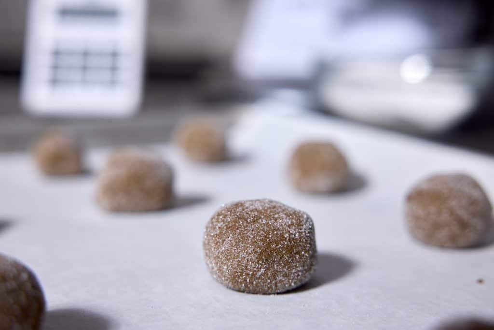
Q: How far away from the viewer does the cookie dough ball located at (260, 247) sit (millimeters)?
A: 262 mm
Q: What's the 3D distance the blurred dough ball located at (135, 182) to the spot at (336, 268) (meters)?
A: 0.104 m
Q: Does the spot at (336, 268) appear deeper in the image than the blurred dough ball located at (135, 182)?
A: nope
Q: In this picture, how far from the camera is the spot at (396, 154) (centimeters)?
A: 40.5 cm
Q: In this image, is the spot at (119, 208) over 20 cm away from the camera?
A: yep
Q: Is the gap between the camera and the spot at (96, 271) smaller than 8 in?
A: nope
